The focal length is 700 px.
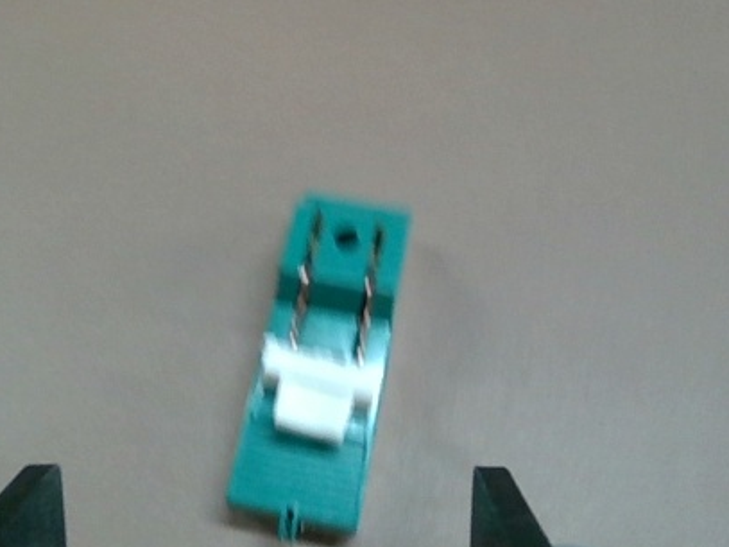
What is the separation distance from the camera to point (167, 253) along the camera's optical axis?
281 mm

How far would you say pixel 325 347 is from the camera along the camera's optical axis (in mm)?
233

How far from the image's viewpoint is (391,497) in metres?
0.247

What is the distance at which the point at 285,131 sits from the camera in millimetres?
310

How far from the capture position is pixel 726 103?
0.329m

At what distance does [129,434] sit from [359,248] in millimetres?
108

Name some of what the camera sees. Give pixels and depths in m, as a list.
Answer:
- switch (321,372): 0.222 m

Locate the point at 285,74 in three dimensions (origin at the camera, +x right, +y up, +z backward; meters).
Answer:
(-0.037, 0.094, -0.323)

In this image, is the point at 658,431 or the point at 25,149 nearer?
the point at 658,431

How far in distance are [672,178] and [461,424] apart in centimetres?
14.8

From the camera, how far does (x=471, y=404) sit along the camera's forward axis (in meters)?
0.262

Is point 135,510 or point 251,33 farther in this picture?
point 251,33

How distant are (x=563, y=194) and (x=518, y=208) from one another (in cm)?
2.2

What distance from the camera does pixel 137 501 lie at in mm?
241

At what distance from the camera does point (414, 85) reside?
1.064ft

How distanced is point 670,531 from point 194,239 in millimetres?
208

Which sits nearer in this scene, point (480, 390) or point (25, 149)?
point (480, 390)

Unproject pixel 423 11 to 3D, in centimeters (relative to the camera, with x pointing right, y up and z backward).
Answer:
(2.9, 13.1, -34.4)
